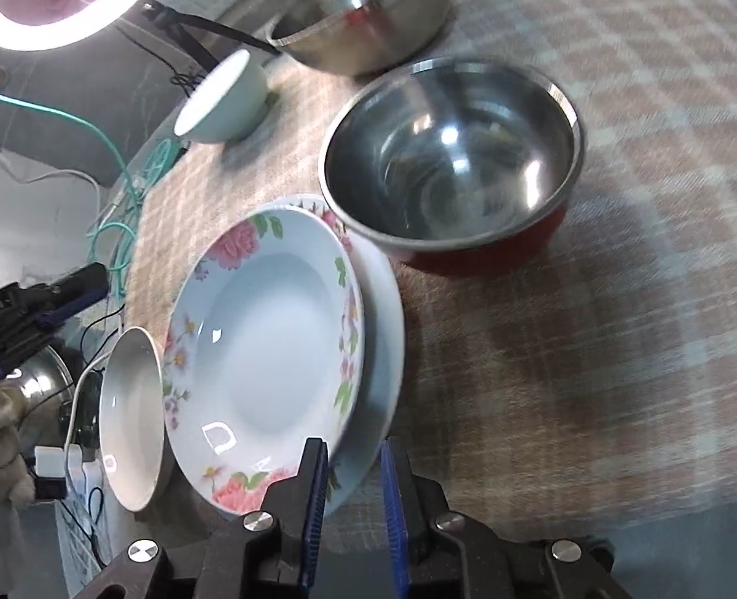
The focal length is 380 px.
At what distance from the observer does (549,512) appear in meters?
0.133

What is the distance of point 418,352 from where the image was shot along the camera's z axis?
0.612 feet

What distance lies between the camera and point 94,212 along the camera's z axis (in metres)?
0.571

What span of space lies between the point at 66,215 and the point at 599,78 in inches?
30.19

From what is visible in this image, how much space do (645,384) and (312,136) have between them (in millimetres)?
277

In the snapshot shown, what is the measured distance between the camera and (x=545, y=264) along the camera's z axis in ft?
0.539

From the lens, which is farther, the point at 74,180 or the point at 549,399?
the point at 74,180

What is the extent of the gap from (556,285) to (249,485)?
18.2cm

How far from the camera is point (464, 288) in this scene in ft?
0.603

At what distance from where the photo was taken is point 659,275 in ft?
0.435

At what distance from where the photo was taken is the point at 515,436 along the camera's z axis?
0.496 feet

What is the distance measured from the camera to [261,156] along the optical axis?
0.313m

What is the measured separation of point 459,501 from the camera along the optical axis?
0.155m

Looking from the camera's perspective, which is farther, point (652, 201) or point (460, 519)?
point (652, 201)

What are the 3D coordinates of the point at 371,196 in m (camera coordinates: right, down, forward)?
(0.002, -0.048, 0.174)

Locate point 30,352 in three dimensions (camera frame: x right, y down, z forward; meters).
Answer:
(-0.246, 0.028, 0.191)

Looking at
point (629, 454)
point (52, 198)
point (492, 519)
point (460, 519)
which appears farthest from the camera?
point (52, 198)

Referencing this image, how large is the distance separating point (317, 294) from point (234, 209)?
0.163m

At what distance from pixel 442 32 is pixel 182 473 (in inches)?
16.86

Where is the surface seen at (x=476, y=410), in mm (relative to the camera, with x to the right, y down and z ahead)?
(51, 50, 164)

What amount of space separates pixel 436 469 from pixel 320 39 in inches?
9.96

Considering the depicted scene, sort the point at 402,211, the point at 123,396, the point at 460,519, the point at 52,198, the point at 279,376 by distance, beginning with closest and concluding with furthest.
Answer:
the point at 460,519 → the point at 402,211 → the point at 279,376 → the point at 123,396 → the point at 52,198

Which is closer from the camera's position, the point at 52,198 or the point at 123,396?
the point at 123,396
